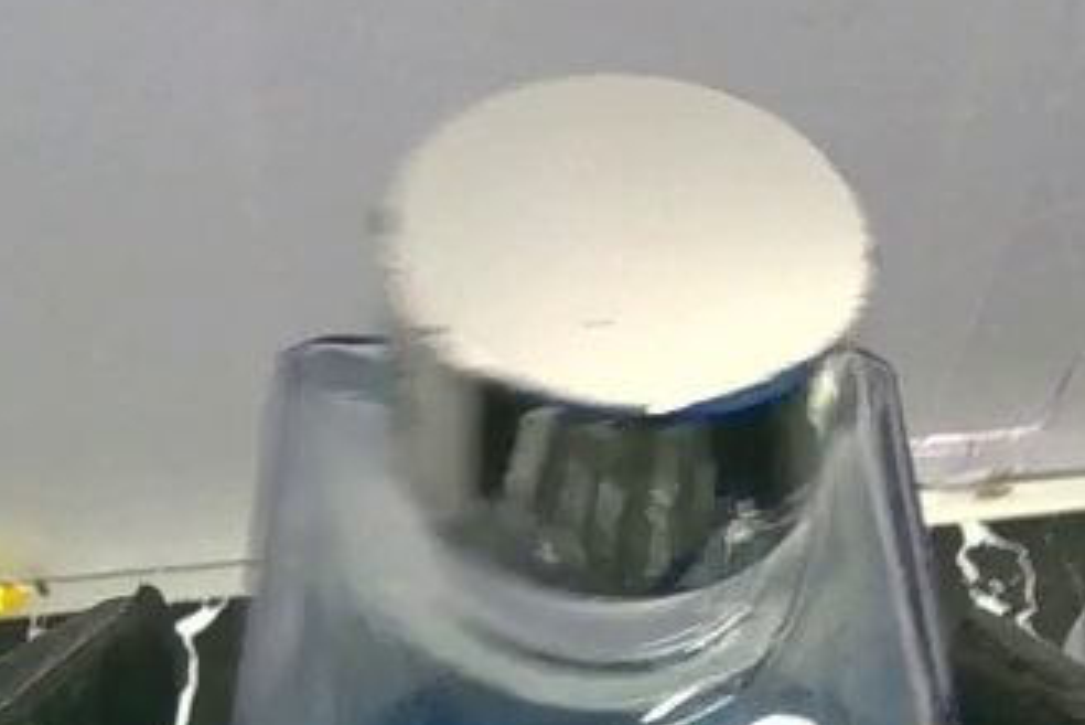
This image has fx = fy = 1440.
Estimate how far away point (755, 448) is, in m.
0.10
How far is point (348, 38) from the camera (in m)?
0.33
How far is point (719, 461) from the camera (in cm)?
9.4
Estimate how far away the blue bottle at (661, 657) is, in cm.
11.2
